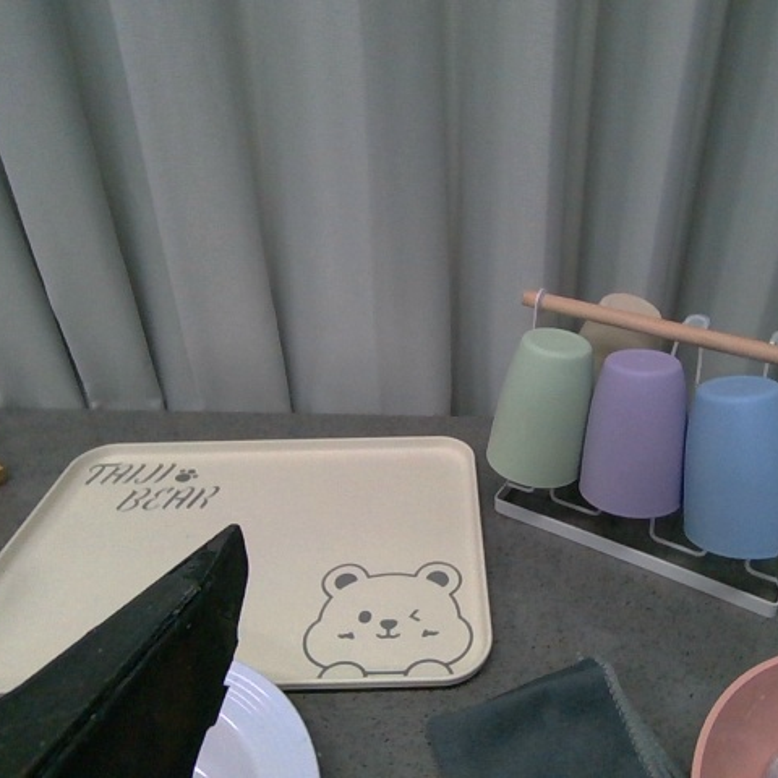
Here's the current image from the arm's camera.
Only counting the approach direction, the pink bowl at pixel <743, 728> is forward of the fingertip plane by 117 millimetres.
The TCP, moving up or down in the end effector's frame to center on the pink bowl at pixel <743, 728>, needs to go 233 millimetres down.
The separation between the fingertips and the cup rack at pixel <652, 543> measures 447 millimetres.
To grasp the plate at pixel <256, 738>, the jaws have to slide left.
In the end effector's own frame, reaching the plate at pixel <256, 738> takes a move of 115 millimetres left, 276 millimetres down and 138 millimetres forward.
